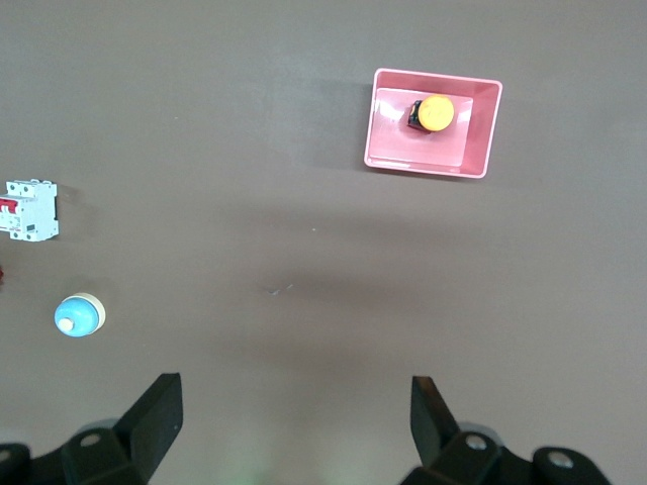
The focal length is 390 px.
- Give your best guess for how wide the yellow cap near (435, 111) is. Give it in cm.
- 4cm.
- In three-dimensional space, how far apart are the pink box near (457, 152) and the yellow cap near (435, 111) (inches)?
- 4in.
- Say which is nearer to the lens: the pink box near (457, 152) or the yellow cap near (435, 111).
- The yellow cap.
